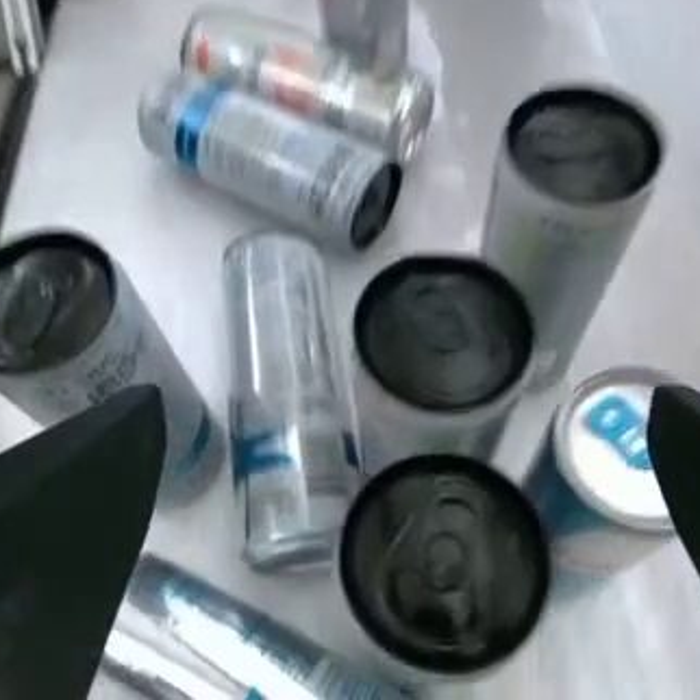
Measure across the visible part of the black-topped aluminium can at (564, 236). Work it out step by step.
Real size: about 5.2 cm
Endpoints: (487, 207), (621, 258)
Apparent size = sqrt((621 - 487)^2 + (258 - 207)^2) = 143 px
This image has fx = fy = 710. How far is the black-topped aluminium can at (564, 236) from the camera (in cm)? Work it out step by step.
Depth = focal length * real size / apparent size = 710 * 5.2 / 143 = 25.8 cm
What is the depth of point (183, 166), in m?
0.41
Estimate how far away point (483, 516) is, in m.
0.18
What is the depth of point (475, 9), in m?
0.52
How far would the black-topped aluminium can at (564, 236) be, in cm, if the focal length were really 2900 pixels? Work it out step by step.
Depth = focal length * real size / apparent size = 2900 * 5.2 / 143 = 105.5 cm
